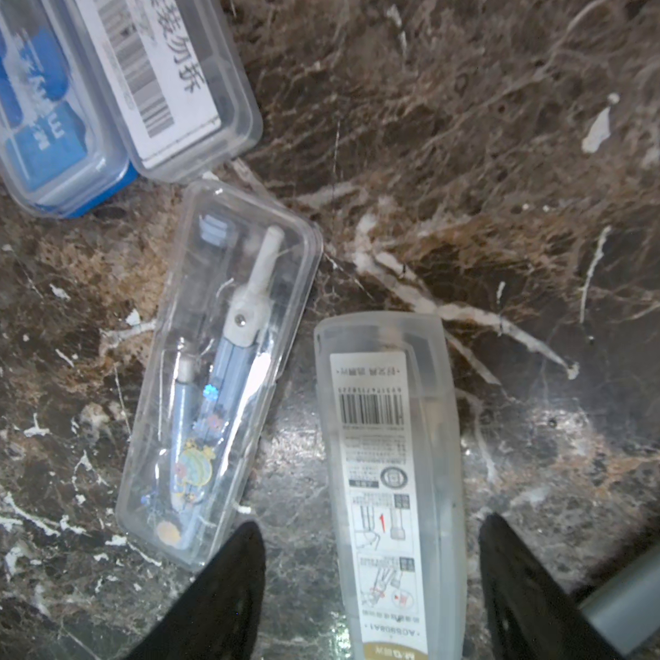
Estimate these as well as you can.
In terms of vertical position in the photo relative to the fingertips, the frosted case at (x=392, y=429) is further up.
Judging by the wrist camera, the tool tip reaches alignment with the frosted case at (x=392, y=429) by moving up.
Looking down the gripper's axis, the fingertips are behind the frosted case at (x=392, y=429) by 2.7 centimeters.
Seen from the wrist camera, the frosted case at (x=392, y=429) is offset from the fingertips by 0.6 centimeters right.
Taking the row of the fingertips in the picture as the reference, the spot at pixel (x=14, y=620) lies below it.
